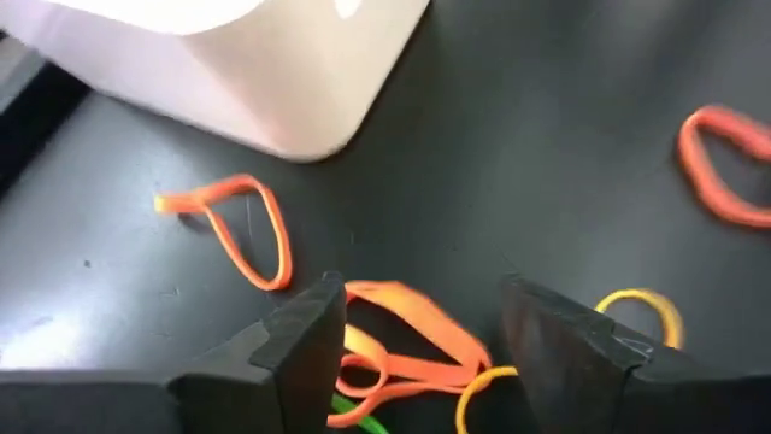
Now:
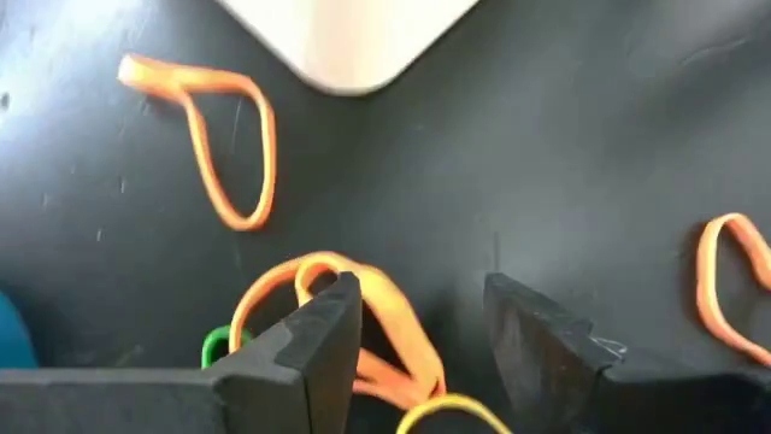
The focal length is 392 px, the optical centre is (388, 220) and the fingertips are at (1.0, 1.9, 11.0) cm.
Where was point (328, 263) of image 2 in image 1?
[352, 291]
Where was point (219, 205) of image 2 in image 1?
[250, 277]
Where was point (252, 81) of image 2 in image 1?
[251, 177]
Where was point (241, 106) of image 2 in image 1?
[249, 200]
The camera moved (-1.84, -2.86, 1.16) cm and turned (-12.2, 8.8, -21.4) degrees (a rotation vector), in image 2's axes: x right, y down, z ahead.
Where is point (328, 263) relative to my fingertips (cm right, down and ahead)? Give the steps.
In image 1: (352, 291)
Lens distortion: small
Without the rotation = (352, 291) rotated by (12.2, -8.8, 21.4) degrees = (283, 180)
Parallax in y = 180 - 263 = -83 px
Pixels from centre = 180 - 220 = -40 px
Depth = (focal length * move down - pixels from centre * move ahead) / parallax = (392 * (-2.86) - (-40) * 1.16) / (-83) = (-1121.12 - (-46.4)) / (-83) = -1074.72 / (-83) = 12.9 cm
Right of the camera = (x - centre x) * depth / focal length = (328 - 388) * 12.9 / 392 = -2.0 cm
Down from the camera = (y - centre y) * depth / focal length = (263 - 220) * 12.9 / 392 = 1.4 cm
Offset = (right, down, depth) - fingertips = (-2.0, 1.4, 12.9) - (1.0, 1.9, 11.0) = (-3.0, -0.5, 1.9) cm
Between the fingers? no
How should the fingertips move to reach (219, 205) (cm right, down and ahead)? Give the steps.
In image 1: (250, 277)
Lens distortion: small
Without the rotation = (250, 277) rotated by (12.2, -8.8, 21.4) degrees = (181, 126)
Parallax in y = 126 - 205 = -79 px
Pixels from centre = 126 - 220 = -94 px
Depth = (focal length * move down - pixels from centre * move ahead) / parallax = (392 * (-2.86) - (-94) * 1.16) / (-79) = (-1121.12 - (-109.04)) / (-79) = -1012.08 / (-79) = 12.8 cm
Right of the camera = (x - centre x) * depth / focal length = (219 - 388) * 12.8 / 392 = -5.5 cm
Down from the camera = (y - centre y) * depth / focal length = (205 - 220) * 12.8 / 392 = -0.5 cm
Offset = (right, down, depth) - fingertips = (-5.5, -0.5, 12.8) - (1.0, 1.9, 11.0) = (-6.5, -2.4, 1.8) cm
Between the fingers? no
